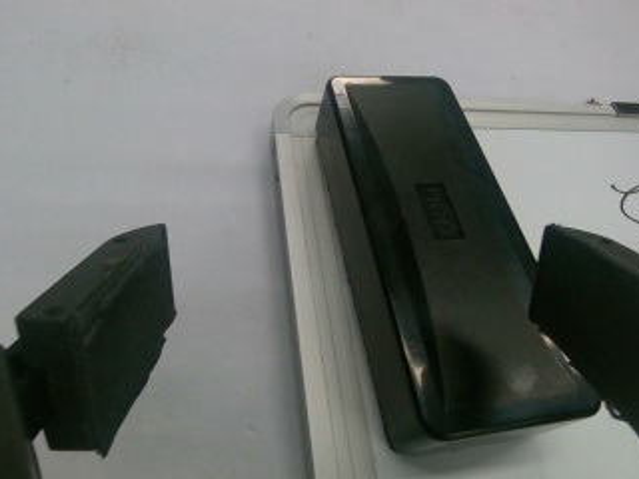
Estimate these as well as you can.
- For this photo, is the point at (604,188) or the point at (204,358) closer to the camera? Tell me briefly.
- The nearer one is the point at (204,358).
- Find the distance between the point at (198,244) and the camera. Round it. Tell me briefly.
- The camera is 16 cm from the point at (198,244).
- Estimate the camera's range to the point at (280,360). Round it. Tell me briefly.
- Roughly 14 cm.
